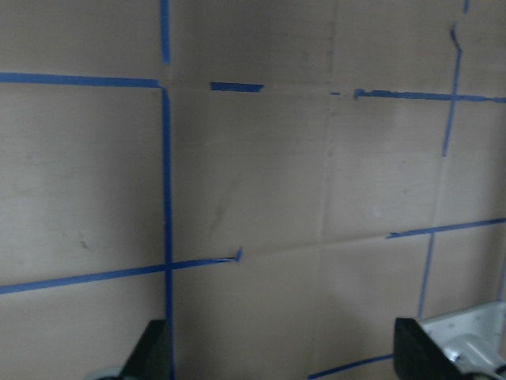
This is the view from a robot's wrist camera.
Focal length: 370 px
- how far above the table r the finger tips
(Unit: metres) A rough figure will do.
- 0.34 m
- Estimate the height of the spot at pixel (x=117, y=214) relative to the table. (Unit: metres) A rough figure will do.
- 0.00 m
